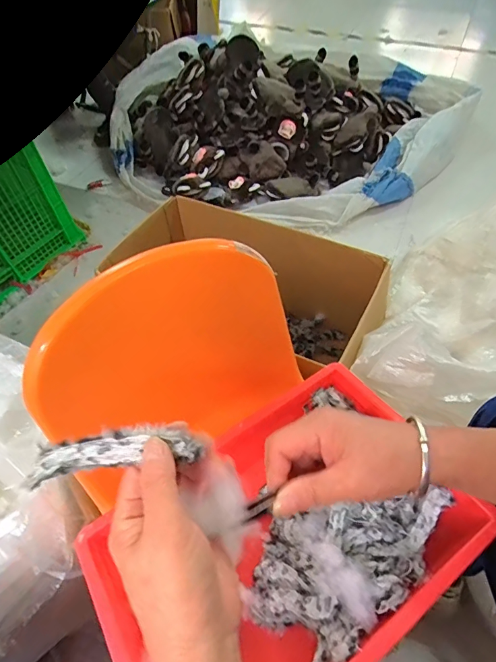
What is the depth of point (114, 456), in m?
0.256
